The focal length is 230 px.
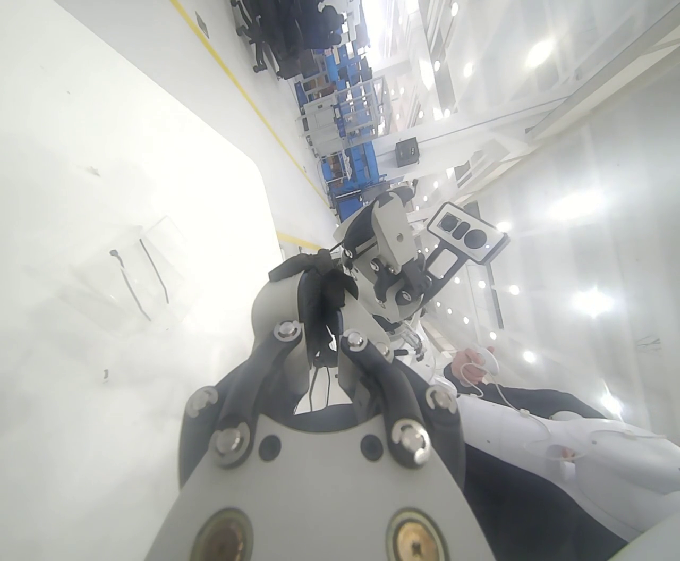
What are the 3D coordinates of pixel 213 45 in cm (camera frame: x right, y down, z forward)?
(-98.0, -200.9, 203.8)

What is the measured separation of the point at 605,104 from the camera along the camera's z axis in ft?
10.750

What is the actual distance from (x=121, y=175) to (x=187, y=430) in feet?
1.126

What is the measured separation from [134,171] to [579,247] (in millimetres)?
5502

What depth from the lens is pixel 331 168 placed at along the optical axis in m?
5.395

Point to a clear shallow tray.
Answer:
(159, 234)

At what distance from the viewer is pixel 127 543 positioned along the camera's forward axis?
20.7 centimetres

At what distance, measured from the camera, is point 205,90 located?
182.0 centimetres

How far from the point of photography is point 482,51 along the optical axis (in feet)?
13.974

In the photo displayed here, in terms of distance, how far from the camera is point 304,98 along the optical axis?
4.782 meters

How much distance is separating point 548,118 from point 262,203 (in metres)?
5.477

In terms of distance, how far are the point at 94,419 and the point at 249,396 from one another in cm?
24.2

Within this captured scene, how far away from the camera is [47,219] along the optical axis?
0.206 metres

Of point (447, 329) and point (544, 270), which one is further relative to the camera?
point (447, 329)

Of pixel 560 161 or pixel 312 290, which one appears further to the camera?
pixel 560 161

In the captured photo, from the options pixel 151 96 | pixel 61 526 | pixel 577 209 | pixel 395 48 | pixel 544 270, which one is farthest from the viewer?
pixel 395 48

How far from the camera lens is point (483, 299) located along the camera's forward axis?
19.028 feet

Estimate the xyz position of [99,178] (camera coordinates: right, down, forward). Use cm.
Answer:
(-24.8, -10.9, 25.7)
